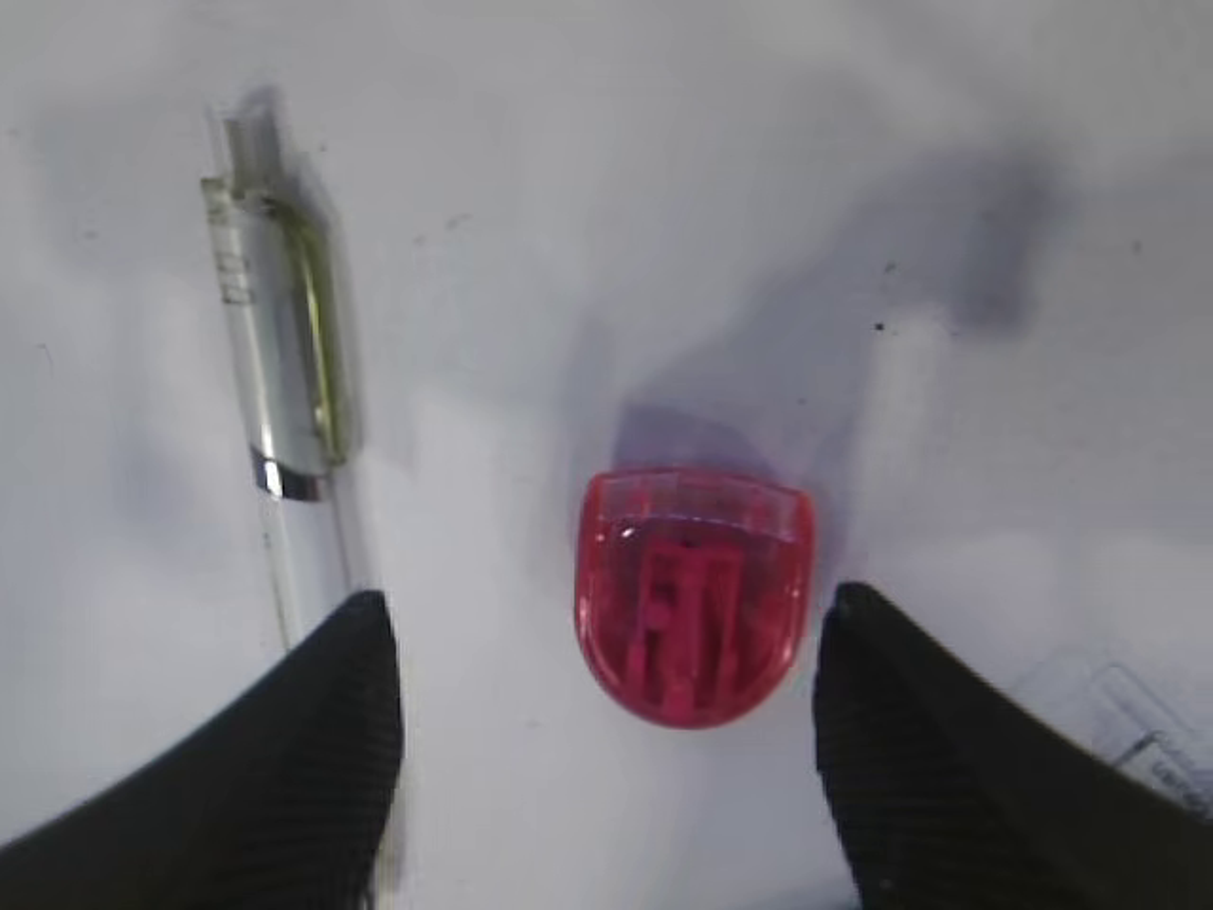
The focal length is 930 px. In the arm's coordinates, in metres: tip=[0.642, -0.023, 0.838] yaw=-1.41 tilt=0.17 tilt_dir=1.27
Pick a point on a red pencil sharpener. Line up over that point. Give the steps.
Red pencil sharpener: at (692, 558)
Spot straight below the gripper: (621, 530)
Error right in the picture ≈ 0.011 m
Error up in the picture ≈ -0.004 m
Picture right, in the arm's axes = (cos(yaw), sin(yaw)) = (cos(-1.41), sin(-1.41)) = (0.160, -0.987)
Picture up, in the arm's axes = (-sin(yaw), cos(yaw)) = (0.987, 0.160)
Move = error right × picture right + error up × picture up = 0.011 × (0.160, -0.987) + (-0.004) × (0.987, 0.160) = (-0.002, -0.011) m
Goal = tip + move = (0.642, -0.023) + (-0.002, -0.011) = (0.640, -0.034) m
Length of the move = √((-0.002)² + (-0.011)²) = 0.011 m
Lined up to begin with (within 0.02 m)? 0.011 < 0.02, so yes
